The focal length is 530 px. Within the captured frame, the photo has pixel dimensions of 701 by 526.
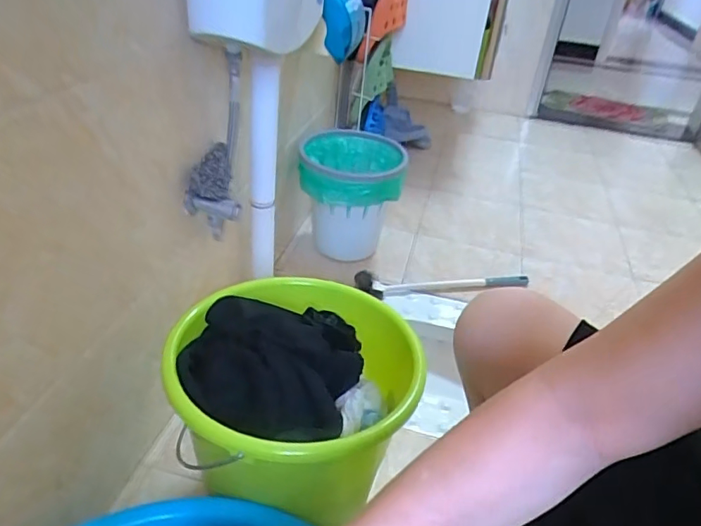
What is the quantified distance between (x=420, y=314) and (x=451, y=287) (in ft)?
0.454

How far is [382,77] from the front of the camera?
5.200 feet

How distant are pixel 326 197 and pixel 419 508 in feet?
3.071

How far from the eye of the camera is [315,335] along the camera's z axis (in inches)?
26.38

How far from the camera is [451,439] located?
1.173ft

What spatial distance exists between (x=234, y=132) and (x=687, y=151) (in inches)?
83.00

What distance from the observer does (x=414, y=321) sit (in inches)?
49.16

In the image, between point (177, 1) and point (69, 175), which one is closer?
point (69, 175)

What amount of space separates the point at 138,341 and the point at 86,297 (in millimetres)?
145

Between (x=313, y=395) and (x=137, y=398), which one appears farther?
(x=137, y=398)

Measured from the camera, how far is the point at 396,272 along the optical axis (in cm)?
135.1

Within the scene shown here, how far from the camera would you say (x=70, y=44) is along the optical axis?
0.530m

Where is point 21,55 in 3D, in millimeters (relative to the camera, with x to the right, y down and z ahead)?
(-290, -183, 471)

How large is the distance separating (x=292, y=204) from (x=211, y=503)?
86.0cm

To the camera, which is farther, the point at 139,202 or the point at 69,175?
the point at 139,202

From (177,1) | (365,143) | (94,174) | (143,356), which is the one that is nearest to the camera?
(94,174)

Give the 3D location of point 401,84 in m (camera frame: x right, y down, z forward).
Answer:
(0.184, -0.639, 1.915)

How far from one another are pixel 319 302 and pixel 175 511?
1.100 ft

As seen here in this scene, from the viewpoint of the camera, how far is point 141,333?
0.765m

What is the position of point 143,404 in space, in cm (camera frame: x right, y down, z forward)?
(-31.6, 21.6, 81.1)

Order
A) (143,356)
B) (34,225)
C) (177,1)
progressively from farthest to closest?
1. (143,356)
2. (177,1)
3. (34,225)

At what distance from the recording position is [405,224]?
1.604 meters

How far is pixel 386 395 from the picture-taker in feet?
2.478
